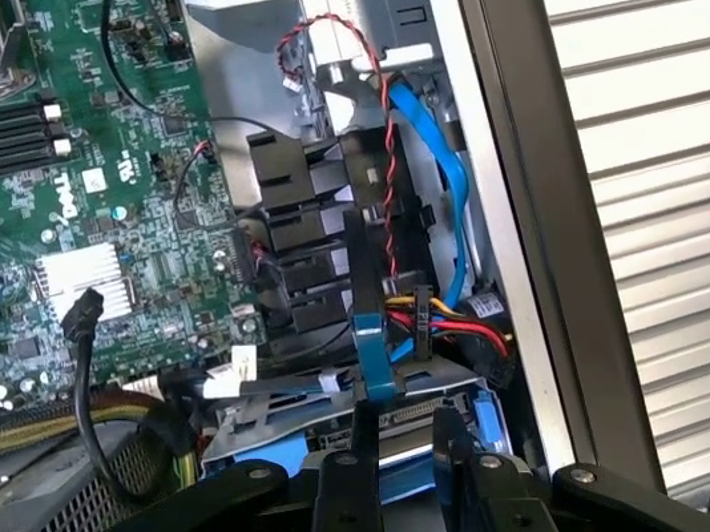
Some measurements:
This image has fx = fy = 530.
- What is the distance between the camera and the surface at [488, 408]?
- 19.6 centimeters
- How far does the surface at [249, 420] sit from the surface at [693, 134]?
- 38.0 centimeters
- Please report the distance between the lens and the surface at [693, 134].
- 38.9 centimeters
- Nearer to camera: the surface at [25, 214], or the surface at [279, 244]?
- The surface at [279, 244]
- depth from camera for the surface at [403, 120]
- 25.4 centimeters
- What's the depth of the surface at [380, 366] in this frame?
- 14.6 centimeters
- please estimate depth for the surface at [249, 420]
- 23.1 centimeters
